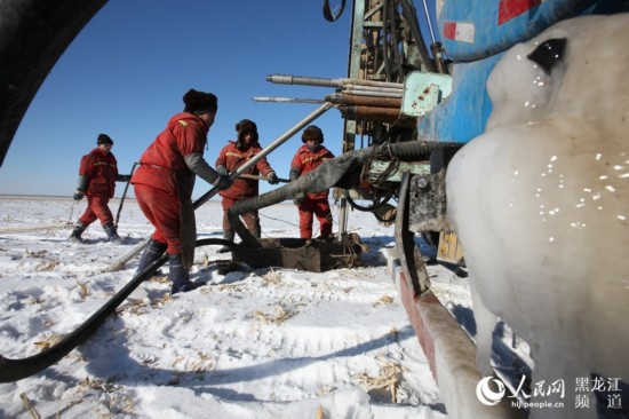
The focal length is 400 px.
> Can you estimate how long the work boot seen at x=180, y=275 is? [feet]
1.0 feet
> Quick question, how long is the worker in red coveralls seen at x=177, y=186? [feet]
5.6 feet
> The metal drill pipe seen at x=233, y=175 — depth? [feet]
12.8 feet
